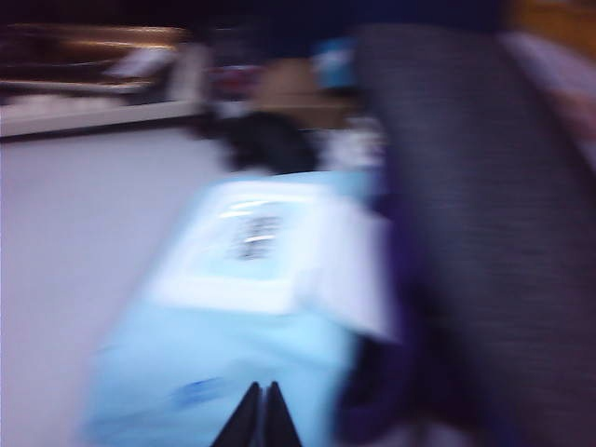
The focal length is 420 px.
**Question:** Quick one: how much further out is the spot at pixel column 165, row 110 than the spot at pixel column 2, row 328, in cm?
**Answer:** 19.8 cm

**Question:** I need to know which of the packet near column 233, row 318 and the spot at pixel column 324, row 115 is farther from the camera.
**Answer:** the spot at pixel column 324, row 115

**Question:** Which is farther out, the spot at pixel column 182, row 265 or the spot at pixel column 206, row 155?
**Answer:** the spot at pixel column 206, row 155

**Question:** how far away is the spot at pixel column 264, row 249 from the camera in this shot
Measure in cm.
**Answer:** 23.2 cm

